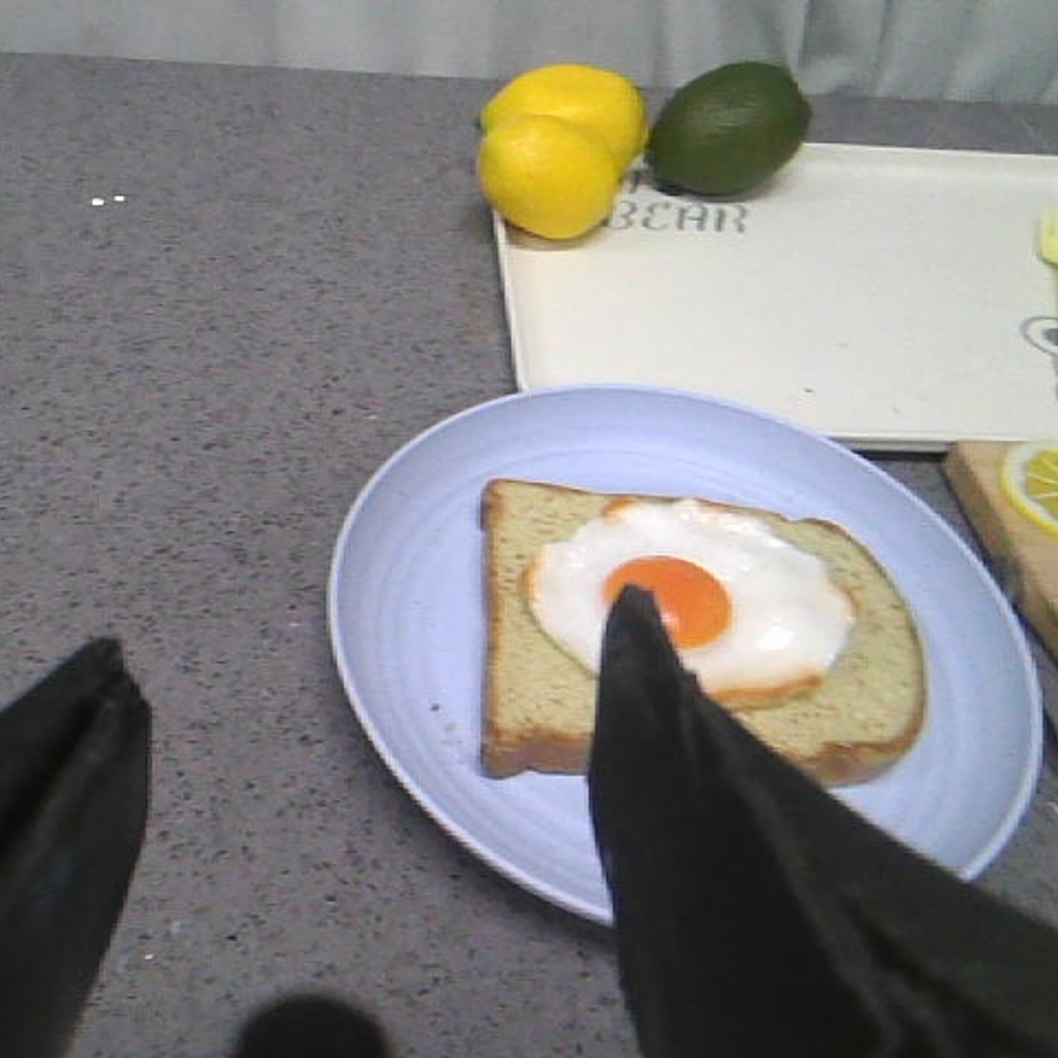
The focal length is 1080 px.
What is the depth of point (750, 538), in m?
0.374
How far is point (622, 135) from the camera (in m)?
0.560
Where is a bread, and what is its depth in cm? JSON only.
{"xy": [849, 726], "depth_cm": 33.4}
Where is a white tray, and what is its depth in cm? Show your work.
Pixel: (869, 298)
Endpoints: (505, 296), (1056, 296)
Size in the image = 1056 − 505 = 551 px
Real size ≈ 28.2 cm
Distance = focal length × real size ÷ size in the image = 1080 × 28.2 ÷ 551 = 55.3 cm
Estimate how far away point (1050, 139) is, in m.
0.696
